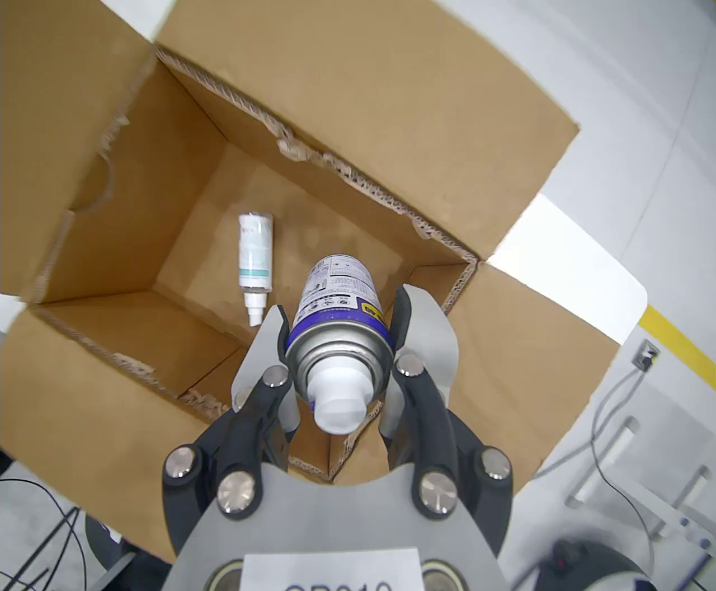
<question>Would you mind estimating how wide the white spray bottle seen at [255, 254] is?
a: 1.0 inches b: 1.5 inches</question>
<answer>b</answer>
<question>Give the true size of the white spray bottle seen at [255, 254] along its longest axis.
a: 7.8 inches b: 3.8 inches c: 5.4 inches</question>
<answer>c</answer>
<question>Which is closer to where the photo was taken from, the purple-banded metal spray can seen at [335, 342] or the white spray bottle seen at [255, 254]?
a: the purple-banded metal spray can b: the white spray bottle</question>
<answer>a</answer>
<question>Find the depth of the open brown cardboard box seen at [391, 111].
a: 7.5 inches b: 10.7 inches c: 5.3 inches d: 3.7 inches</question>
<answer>a</answer>
